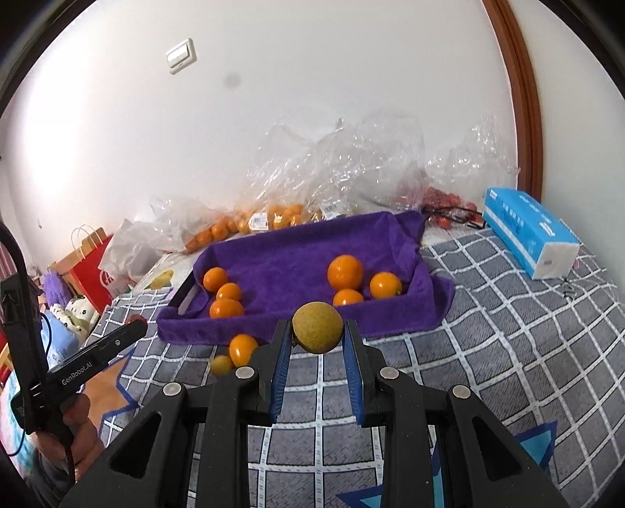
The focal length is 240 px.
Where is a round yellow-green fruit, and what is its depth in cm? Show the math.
Position in the image: (317, 323)
Edges: (317, 301), (317, 354)
Span in pixels = 354 - 301 = 53 px
Actual span: about 2.6 cm
Distance from the camera = focal length * actual span / span in pixels = 240 * 2.6 / 53 = 11.8 cm
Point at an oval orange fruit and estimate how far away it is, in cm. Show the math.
Position in the image: (346, 269)
Edges: (327, 273), (363, 271)
Span in pixels = sqrt((363 - 327)^2 + (273 - 271)^2) = 36 px
Actual span: about 4.1 cm
Distance from the camera = focal length * actual span / span in pixels = 240 * 4.1 / 36 = 27.3 cm
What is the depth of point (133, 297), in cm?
40.0
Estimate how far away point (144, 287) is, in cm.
42.7
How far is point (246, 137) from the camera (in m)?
0.485
